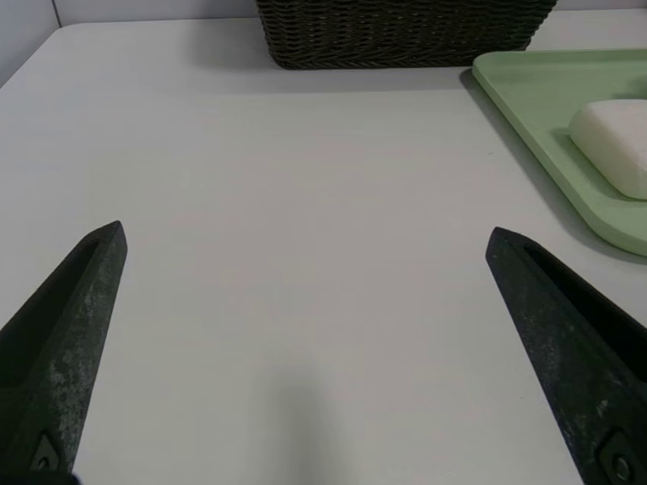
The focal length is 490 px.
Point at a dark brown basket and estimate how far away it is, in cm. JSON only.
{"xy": [340, 20], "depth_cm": 40.6}
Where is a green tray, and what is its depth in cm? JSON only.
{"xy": [539, 85], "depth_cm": 40.5}
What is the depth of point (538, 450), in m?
0.179
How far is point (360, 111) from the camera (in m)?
0.384
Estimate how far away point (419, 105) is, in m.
0.389
